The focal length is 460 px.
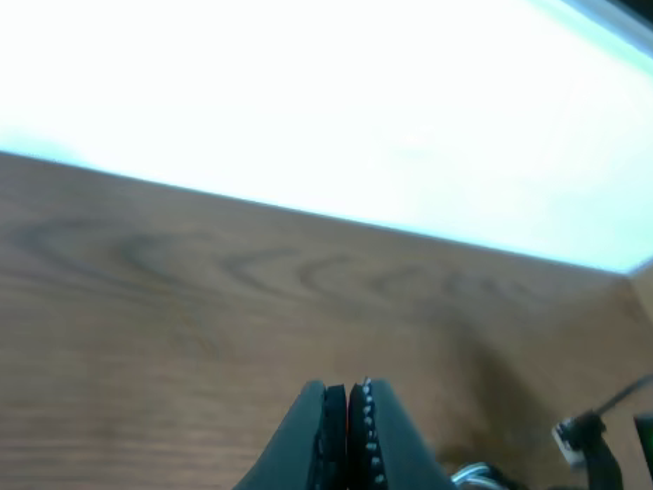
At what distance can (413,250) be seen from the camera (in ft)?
2.262

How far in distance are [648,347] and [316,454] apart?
102.0 cm

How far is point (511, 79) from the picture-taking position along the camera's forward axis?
0.495 meters

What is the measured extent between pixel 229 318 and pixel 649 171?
26.03 inches

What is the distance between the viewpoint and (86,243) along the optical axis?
46.4 centimetres

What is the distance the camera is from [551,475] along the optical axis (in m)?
0.570

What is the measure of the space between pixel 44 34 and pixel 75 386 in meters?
0.295

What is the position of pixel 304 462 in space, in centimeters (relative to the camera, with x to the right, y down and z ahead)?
(-0.3, 3.0, 6.2)

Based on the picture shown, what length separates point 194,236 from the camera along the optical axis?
20.75 inches

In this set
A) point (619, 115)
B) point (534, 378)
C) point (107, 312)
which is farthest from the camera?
point (534, 378)

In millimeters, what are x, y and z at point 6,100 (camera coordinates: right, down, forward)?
(-295, -133, 431)

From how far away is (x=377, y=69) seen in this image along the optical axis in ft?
1.506

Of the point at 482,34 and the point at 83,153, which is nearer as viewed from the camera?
the point at 482,34

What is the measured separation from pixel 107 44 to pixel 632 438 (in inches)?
34.08

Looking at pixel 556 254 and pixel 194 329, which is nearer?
pixel 194 329

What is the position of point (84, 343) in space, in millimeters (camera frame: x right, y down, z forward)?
(-214, 87, 413)

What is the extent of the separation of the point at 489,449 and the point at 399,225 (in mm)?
329

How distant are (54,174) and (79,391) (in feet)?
0.764

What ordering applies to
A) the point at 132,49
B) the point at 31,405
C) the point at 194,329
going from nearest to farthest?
the point at 31,405
the point at 132,49
the point at 194,329

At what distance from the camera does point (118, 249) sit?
1.565 feet

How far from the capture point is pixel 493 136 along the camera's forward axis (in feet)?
1.857

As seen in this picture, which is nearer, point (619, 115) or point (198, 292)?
point (198, 292)

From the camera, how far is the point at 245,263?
53.7 centimetres
